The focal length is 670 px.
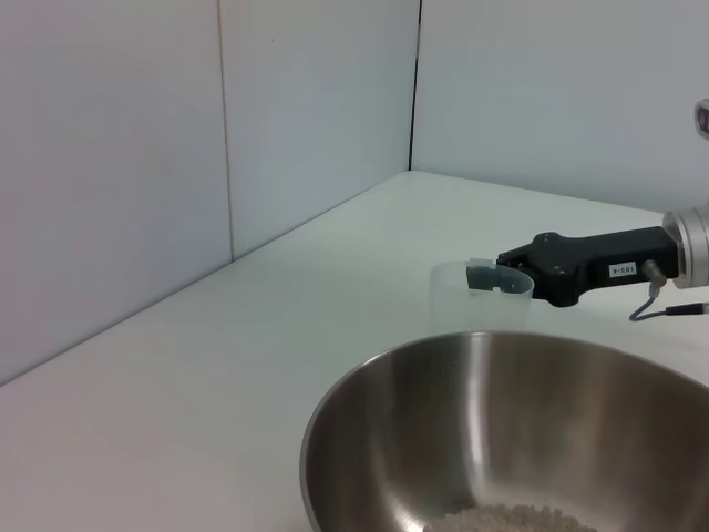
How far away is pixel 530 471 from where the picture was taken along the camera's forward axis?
393 millimetres

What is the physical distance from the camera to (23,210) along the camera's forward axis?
1.536 ft

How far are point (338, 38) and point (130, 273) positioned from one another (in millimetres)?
359

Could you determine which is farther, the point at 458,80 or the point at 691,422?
the point at 458,80

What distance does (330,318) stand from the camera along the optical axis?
1.920 feet

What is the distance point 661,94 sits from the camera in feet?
2.629

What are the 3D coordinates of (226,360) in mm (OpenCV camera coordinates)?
(-94, 72, 525)

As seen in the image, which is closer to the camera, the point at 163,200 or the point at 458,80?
the point at 163,200

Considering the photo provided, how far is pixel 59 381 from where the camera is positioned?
1.633 feet

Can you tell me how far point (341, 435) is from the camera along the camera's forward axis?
1.140 feet

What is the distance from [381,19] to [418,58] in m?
0.124

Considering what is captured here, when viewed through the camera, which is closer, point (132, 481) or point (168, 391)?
point (132, 481)

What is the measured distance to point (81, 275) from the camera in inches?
20.68

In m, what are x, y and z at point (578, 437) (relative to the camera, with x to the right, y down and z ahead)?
(0.132, 0.096, 0.387)

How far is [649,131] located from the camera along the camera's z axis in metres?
0.823

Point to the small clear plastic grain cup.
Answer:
(482,300)

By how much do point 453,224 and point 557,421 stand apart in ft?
1.388

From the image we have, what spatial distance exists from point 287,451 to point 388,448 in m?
0.083
